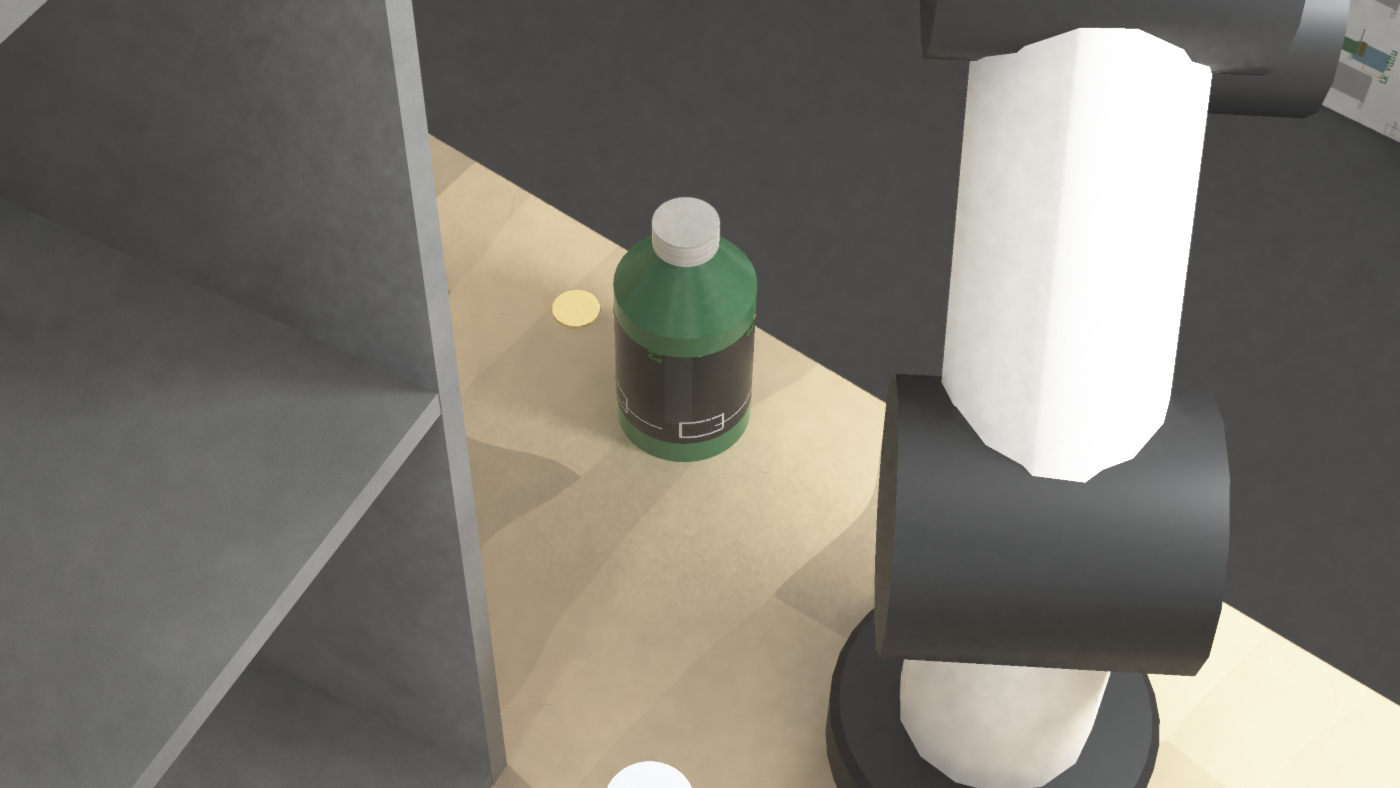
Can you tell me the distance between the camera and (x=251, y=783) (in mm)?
895

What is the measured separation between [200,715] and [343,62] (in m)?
0.20

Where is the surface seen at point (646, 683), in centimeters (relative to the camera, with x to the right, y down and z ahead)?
(-2.4, 13.0, 94.1)

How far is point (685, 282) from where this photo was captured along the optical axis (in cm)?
93.5

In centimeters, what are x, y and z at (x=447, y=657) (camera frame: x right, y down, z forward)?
(-10.1, 10.5, 83.7)

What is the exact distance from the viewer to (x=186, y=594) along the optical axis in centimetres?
64.2

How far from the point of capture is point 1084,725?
33.54 inches

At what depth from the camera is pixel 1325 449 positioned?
1.87m

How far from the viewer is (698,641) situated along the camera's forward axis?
37.58 inches

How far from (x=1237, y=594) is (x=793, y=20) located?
790 millimetres

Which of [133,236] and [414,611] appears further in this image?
[414,611]

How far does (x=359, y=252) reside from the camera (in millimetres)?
652

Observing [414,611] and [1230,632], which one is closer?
[414,611]

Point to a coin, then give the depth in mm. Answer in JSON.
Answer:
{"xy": [576, 309], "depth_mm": 1072}

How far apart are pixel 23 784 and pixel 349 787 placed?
30.2cm

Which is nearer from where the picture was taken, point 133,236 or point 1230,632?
point 133,236

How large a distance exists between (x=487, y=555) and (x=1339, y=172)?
1.35 metres

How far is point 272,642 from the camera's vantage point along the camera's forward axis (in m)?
0.91
